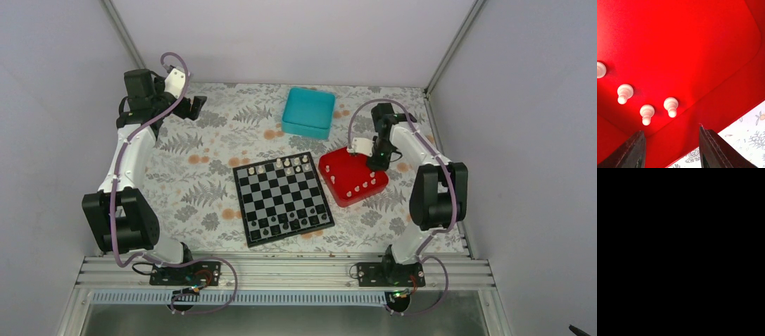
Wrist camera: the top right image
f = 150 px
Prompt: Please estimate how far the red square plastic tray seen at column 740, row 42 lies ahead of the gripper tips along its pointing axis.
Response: That'd be 8.2 cm.

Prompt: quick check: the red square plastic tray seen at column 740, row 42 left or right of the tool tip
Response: Right!

